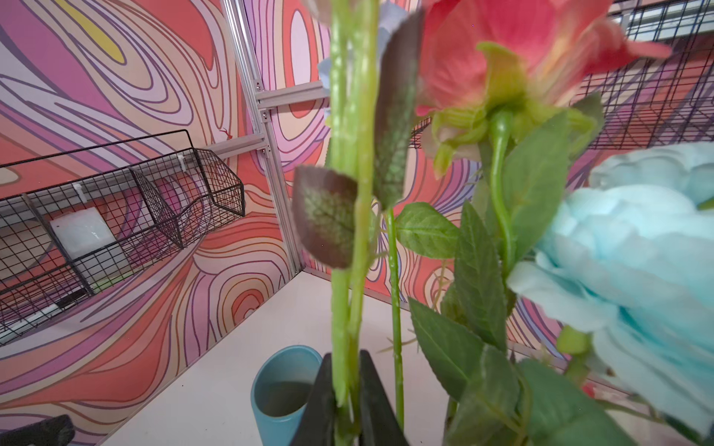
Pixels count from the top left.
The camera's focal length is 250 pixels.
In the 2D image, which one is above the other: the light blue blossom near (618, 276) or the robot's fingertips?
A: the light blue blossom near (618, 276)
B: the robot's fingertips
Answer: A
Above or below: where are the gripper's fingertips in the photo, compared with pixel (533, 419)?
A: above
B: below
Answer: A
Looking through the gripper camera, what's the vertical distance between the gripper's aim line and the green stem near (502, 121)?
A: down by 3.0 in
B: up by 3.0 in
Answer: B
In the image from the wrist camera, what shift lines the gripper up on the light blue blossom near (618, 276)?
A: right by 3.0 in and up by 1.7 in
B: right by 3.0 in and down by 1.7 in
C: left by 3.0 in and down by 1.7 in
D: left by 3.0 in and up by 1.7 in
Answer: A
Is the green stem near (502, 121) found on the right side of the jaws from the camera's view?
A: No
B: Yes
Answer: B
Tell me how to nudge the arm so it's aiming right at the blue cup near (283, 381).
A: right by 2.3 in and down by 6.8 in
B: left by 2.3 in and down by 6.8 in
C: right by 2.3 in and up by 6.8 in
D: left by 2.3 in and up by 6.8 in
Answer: B
